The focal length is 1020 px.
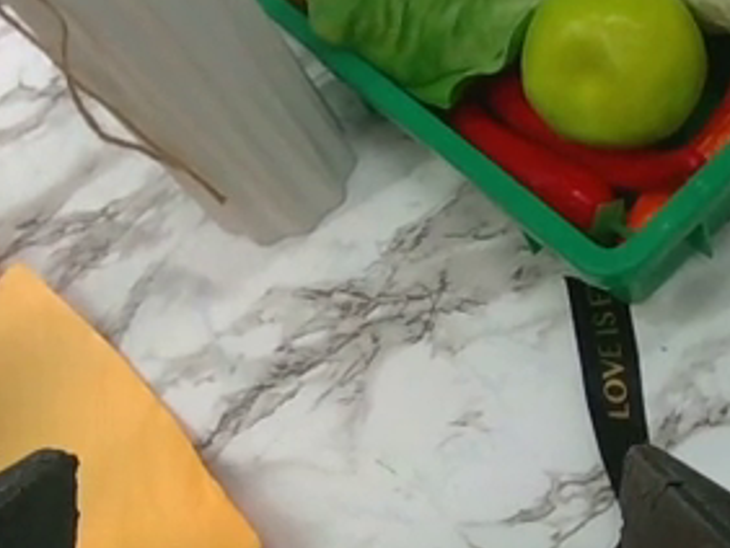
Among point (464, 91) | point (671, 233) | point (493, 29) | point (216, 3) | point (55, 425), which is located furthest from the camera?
point (55, 425)

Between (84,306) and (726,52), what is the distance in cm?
34.7

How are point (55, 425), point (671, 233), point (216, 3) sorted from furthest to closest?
point (55, 425), point (216, 3), point (671, 233)

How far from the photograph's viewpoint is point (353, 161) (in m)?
0.52

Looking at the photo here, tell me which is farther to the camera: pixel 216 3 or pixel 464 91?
pixel 464 91

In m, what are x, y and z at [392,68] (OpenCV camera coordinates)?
(0.012, -0.093, 0.468)

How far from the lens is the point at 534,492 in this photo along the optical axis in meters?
0.41

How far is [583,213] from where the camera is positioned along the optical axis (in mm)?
429

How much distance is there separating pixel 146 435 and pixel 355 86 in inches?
7.72

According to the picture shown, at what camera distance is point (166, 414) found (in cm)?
49.6

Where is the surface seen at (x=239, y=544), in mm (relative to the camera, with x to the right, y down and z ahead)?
(-55, 119, 443)

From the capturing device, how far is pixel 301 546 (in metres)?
0.44

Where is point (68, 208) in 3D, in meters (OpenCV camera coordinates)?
(-0.171, -0.038, 0.594)

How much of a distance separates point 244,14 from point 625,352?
0.21m

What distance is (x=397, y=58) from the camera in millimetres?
464

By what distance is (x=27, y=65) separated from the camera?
668 mm

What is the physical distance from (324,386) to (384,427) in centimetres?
3.8

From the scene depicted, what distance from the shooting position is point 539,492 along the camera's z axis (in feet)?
1.35

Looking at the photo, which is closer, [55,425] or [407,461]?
[407,461]

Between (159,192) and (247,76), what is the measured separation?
0.15 m

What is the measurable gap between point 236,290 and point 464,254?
0.12 m

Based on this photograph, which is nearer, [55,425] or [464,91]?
[464,91]

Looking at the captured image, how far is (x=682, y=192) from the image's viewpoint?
0.38 m
